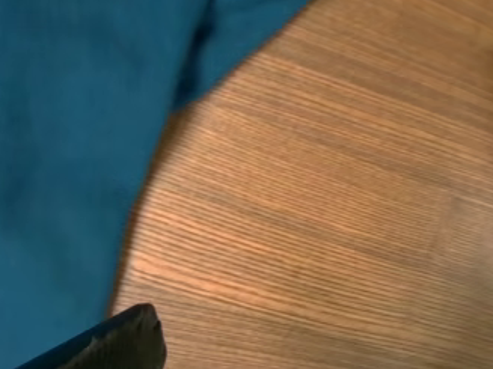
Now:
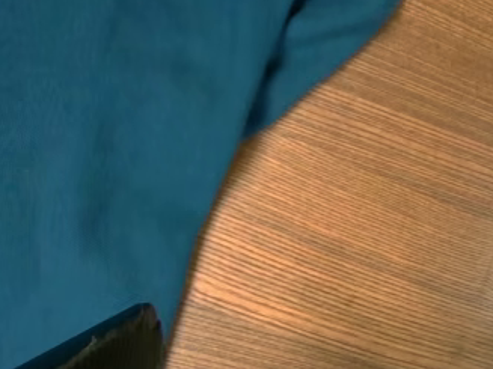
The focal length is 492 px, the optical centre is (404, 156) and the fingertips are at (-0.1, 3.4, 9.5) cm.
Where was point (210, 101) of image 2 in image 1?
[134, 70]
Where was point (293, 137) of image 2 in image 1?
[229, 107]
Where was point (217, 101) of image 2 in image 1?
[142, 70]
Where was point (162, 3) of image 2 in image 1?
out of view
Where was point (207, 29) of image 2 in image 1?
out of view
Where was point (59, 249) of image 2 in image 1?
out of view
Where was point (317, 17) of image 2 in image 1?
out of view
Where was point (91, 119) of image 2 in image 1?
[0, 91]
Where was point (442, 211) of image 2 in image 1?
[387, 178]
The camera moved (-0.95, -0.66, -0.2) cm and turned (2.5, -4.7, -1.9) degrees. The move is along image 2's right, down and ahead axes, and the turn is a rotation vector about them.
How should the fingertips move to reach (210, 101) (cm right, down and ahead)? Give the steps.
Same point in image 1: (134, 70)
Lens distortion: small
Corrected for the turn = (134, 70) rotated by (-2.5, 4.7, 1.9) degrees = (188, 87)
Parallax in x = 188 - 210 = -22 px
Pixels from centre = 188 - 404 = -216 px
Depth = (focal length * move right - pixels from centre * move ahead) / parallax = (492 * (-0.95) - (-216) * (-0.2)) / (-22) = (-467.4 - 43.2) / (-22) = -510.6 / (-22) = 23.2 cm
Right of the camera = (x - centre x) * depth / focal length = (210 - 404) * 23.2 / 492 = -9.1 cm
Down from the camera = (y - centre y) * depth / focal length = (101 - 156) * 23.2 / 492 = -2.6 cm
Offset = (right, down, depth) - fingertips = (-9.1, -2.6, 23.2) - (-0.1, 3.4, 9.5) = (-9.0, -6.0, 13.7) cm
Would the fingertips close on that exact spot? no
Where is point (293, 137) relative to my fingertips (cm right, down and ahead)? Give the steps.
Same point in image 1: (229, 107)
Lens distortion: small
Corrected for the turn = (229, 107) rotated by (-2.5, 4.7, 1.9) degrees = (275, 125)
Parallax in x = 275 - 293 = -18 px
Pixels from centre = 275 - 404 = -129 px
Depth = (focal length * move right - pixels from centre * move ahead) / parallax = (492 * (-0.95) - (-129) * (-0.2)) / (-18) = (-467.4 - 25.8) / (-18) = -493.2 / (-18) = 27.4 cm
Right of the camera = (x - centre x) * depth / focal length = (293 - 404) * 27.4 / 492 = -6.2 cm
Down from the camera = (y - centre y) * depth / focal length = (137 - 156) * 27.4 / 492 = -1.1 cm
Offset = (right, down, depth) - fingertips = (-6.2, -1.1, 27.4) - (-0.1, 3.4, 9.5) = (-6.1, -4.5, 17.9) cm
Would the fingertips close on that exact spot? no
